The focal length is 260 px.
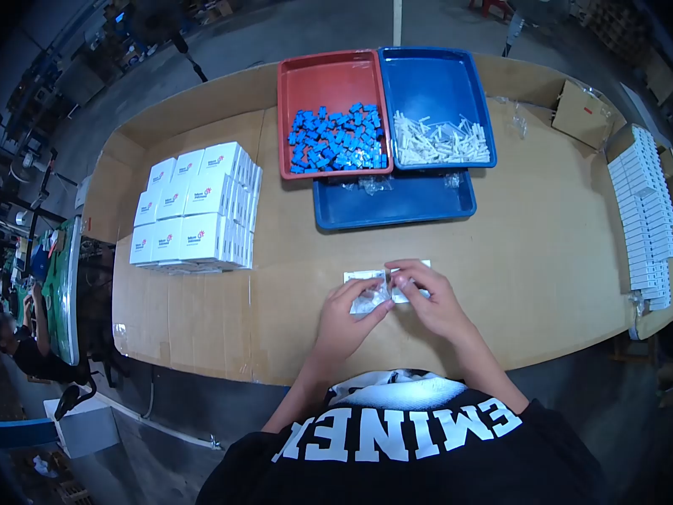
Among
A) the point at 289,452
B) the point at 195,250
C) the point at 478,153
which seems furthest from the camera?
the point at 478,153

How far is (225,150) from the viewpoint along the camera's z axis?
49.7cm

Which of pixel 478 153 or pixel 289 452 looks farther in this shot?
pixel 478 153

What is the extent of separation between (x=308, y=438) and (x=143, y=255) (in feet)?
1.589

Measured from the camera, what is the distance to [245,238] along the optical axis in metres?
0.564

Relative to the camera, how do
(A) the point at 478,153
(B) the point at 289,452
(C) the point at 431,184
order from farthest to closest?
1. (C) the point at 431,184
2. (A) the point at 478,153
3. (B) the point at 289,452

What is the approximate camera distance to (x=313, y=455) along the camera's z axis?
0.225 metres

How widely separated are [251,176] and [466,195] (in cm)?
50.3

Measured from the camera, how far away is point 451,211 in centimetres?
52.9

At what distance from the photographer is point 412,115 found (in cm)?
51.2

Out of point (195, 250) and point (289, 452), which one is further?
point (195, 250)

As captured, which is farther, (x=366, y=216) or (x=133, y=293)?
(x=133, y=293)

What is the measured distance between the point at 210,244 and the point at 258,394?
4.208ft

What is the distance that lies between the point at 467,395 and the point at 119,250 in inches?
41.33

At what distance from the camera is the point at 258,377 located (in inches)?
20.94

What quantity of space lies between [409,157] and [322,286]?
13.26 inches

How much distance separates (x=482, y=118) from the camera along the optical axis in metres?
0.470

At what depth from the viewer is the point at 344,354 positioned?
0.387m

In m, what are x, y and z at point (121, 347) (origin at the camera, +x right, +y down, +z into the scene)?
(-0.710, 0.306, 0.589)

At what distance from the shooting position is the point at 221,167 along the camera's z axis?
1.579 ft

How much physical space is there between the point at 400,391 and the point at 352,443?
0.350 feet

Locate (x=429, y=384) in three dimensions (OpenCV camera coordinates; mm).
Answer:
(134, 190, 322)

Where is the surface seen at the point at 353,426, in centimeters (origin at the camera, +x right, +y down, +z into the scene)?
(2.0, 21.3, 26.5)
